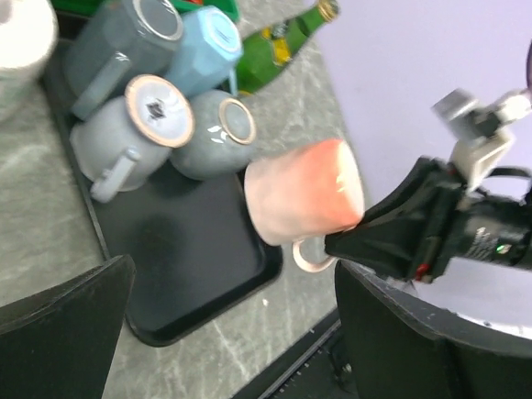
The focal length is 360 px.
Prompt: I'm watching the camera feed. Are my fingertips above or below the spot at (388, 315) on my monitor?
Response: above

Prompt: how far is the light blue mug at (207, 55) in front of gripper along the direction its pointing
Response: 28.4 centimetres

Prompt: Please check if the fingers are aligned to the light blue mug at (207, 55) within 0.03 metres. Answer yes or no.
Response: no

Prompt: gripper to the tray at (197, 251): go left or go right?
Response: left

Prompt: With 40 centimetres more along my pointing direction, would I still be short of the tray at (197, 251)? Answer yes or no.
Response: no

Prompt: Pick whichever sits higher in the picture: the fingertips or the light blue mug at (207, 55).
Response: the light blue mug at (207, 55)

